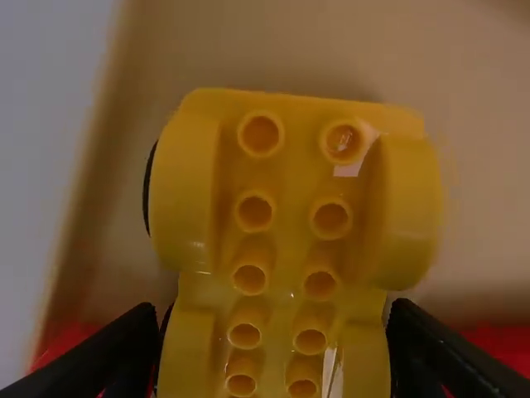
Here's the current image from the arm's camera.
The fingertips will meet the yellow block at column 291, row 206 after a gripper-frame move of 0.4 cm right, 4.1 cm up and 0.9 cm back.
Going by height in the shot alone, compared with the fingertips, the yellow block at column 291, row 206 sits higher.
